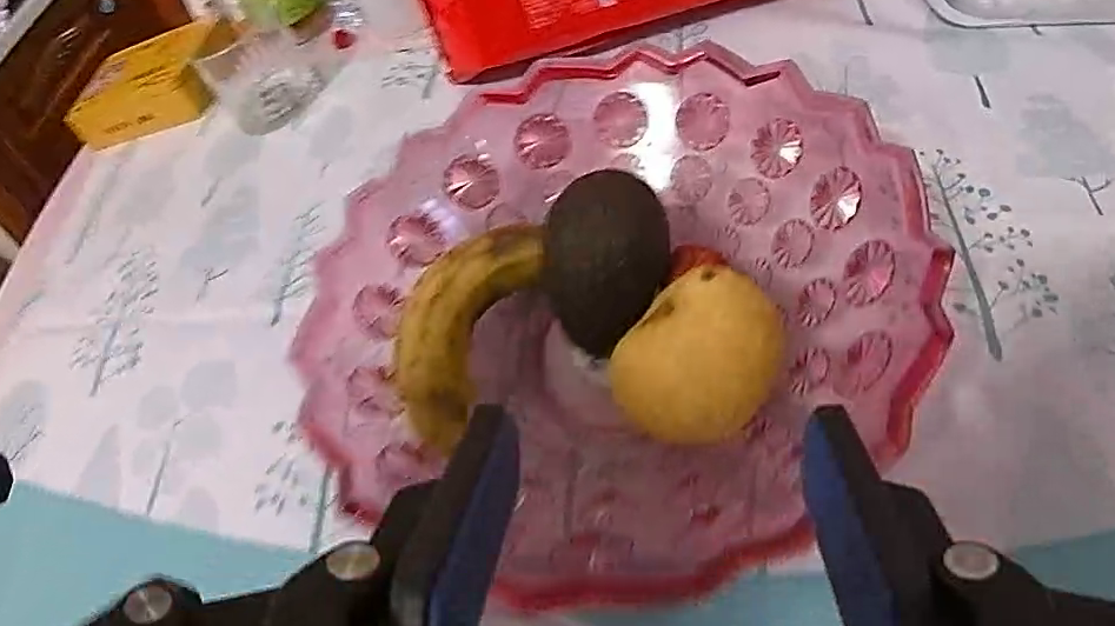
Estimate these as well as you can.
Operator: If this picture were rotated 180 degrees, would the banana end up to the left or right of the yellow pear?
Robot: right
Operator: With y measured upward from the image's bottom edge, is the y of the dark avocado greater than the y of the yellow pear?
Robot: yes
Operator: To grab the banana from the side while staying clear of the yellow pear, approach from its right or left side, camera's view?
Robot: left
